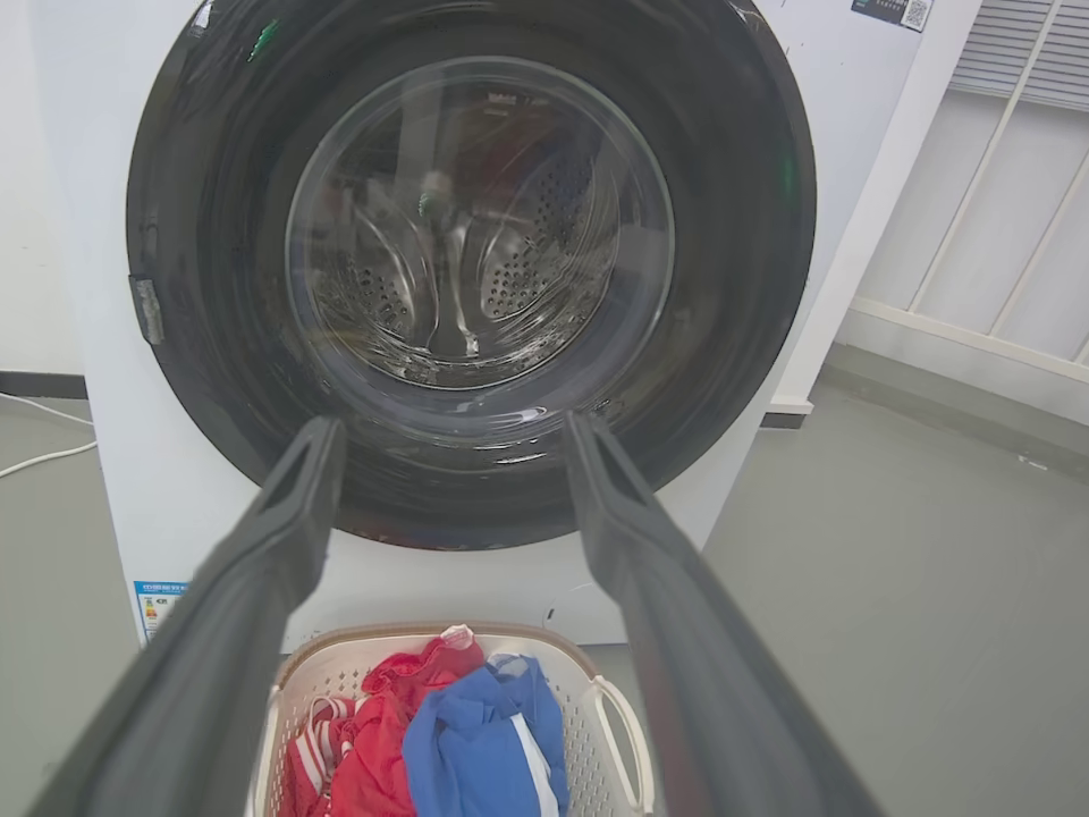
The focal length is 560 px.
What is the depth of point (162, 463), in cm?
48.3
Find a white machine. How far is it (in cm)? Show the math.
Pixel: (435, 213)
Edge pixels: (78, 324), (790, 324)
Apparent span = 790 - 78 = 712 px
Real span ~ 55.2 cm
Depth = focal length * real span / apparent span = 560 * 55.2 / 712 = 43.4 cm
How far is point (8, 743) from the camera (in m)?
0.527
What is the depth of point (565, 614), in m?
0.658
